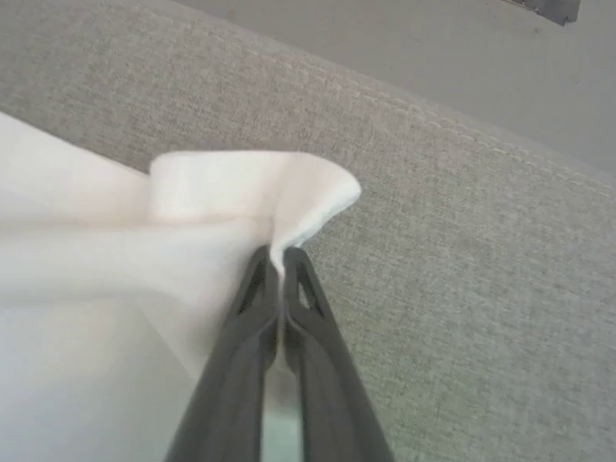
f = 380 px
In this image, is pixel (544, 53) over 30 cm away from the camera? yes
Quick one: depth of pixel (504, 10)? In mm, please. 515 mm
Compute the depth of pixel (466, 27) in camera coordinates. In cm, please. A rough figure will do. 51 cm
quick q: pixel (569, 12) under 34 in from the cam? yes
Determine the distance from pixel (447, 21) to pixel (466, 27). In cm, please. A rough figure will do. 3 cm
